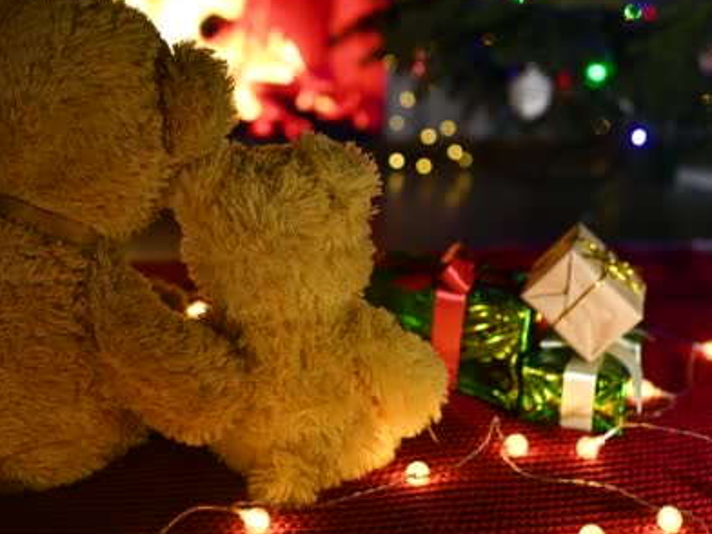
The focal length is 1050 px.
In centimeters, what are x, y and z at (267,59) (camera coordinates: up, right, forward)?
(48, -20, 240)

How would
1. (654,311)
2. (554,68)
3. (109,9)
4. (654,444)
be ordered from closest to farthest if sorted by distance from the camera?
(109,9) < (654,444) < (654,311) < (554,68)

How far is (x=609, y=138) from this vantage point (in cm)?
221

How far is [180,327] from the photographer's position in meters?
0.84

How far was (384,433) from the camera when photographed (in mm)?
956

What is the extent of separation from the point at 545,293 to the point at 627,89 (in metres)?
0.88

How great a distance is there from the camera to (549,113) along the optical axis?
2031 millimetres

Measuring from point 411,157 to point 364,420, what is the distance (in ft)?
5.59

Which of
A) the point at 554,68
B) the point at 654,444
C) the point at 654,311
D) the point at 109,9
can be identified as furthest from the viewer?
the point at 554,68

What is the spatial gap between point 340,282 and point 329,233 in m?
0.05

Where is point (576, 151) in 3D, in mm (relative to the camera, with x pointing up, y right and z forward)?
(301, 573, 2773)

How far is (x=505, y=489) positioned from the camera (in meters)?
0.97

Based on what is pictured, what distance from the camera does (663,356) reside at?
135cm

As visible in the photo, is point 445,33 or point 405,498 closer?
point 405,498

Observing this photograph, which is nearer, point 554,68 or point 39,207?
point 39,207

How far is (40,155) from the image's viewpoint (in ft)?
2.68

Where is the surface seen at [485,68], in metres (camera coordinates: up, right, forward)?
(0.40, 0.26, 2.14)

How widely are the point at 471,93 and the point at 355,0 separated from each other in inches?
16.0

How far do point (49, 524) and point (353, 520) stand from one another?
0.25 m

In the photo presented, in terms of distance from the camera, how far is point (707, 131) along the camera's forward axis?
2193 mm

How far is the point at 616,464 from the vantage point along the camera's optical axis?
40.7 inches

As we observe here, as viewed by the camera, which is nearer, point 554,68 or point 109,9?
point 109,9

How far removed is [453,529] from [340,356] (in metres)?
0.17
